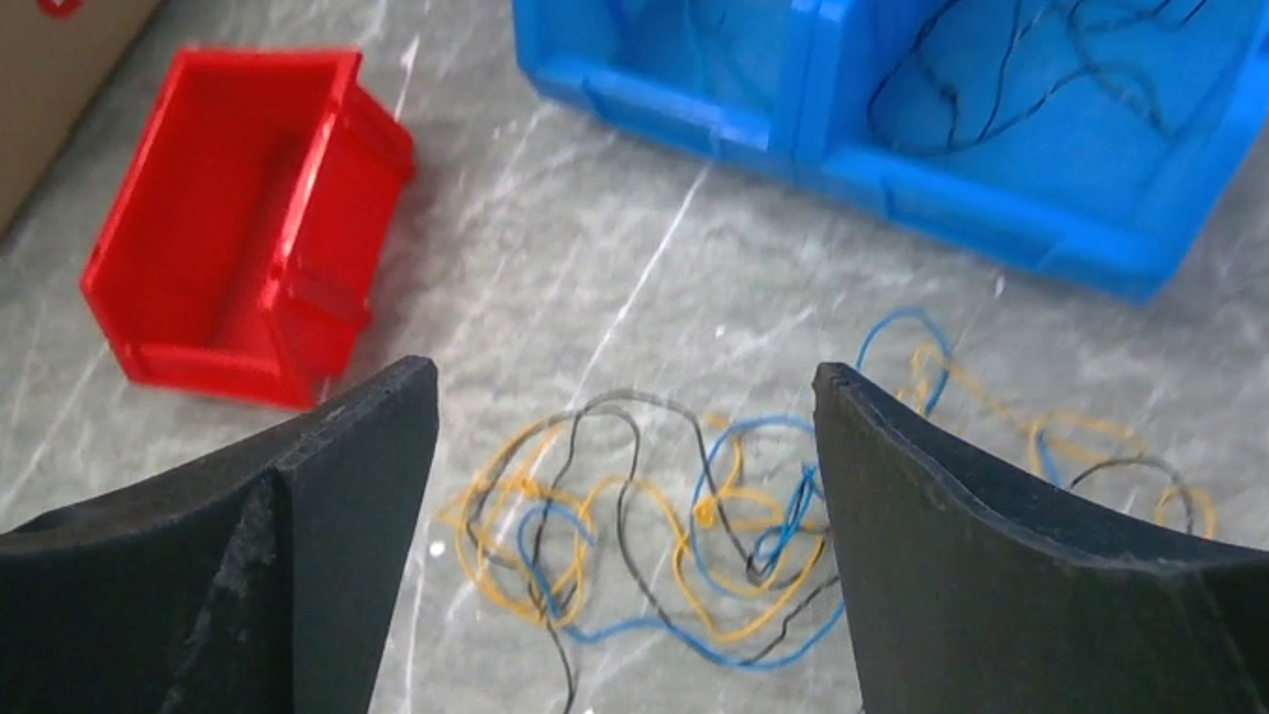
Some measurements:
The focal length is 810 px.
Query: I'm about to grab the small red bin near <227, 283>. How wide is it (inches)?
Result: 5.2 inches.
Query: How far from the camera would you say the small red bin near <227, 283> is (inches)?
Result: 18.7 inches.
